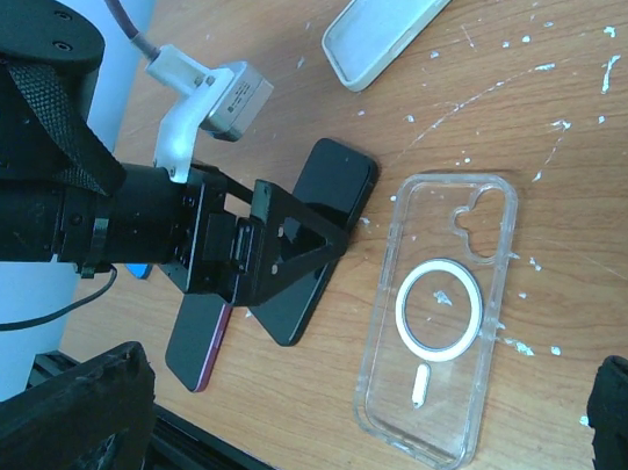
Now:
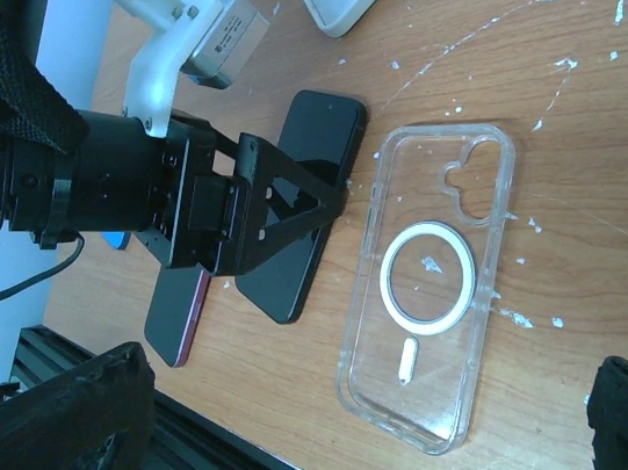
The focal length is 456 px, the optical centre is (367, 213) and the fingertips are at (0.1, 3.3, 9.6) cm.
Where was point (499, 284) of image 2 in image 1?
[504, 316]
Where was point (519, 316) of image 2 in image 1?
[521, 345]
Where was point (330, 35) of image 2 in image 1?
[350, 89]
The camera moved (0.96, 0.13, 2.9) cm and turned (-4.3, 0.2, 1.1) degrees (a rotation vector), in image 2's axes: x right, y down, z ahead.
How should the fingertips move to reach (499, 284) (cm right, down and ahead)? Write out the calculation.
Same point in image 1: (504, 316)
Lens distortion: small
Without the rotation = (504, 316) rotated by (4.3, -0.2, -1.1) degrees = (502, 278)
Parallax in y = 278 − 284 = -6 px, too small to triangulate
Depth by eye ≈ 20.4 cm
Right of the camera = (x − centre x) × depth ÷ focal length = (499 − 367) × 20.4 ÷ 456 = 5.9 cm
Down from the camera = (y − centre y) × depth ÷ focal length = (284 − 213) × 20.4 ÷ 456 = 3.2 cm
Offset = (right, down, depth) − fingertips = (5.9, 3.2, 20.4) − (0.1, 3.3, 9.6) = (5.8, -0.1, 10.8) cm
Between the fingers? no
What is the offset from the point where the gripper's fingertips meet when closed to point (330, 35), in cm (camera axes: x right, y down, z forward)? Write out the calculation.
Same point in image 1: (350, 89)
Lens distortion: small
Without the rotation = (350, 89) rotated by (4.3, -0.2, -1.1) degrees = (345, 52)
Parallax in y = 52 − 35 = 17 px
Pixels from centre = 52 − 213 = -161 px
Depth = (focal length × move down − pixels from centre × move ahead) ÷ parallax = (456 × 0.13 − (-161) × 2.9) ÷ 17 = (59.28 − (-466.9)) ÷ 17 = 526.18 ÷ 17 = 31.0 cm
Right of the camera = (x − centre x) × depth ÷ focal length = (330 − 367) × 31.0 ÷ 456 = -2.5 cm
Down from the camera = (y − centre y) × depth ÷ focal length = (35 − 213) × 31.0 ÷ 456 = -12.1 cm
Offset = (right, down, depth) − fingertips = (-2.5, -12.1, 31.0) − (0.1, 3.3, 9.6) = (-2.6, -15.4, 21.4) cm
Between the fingers? no
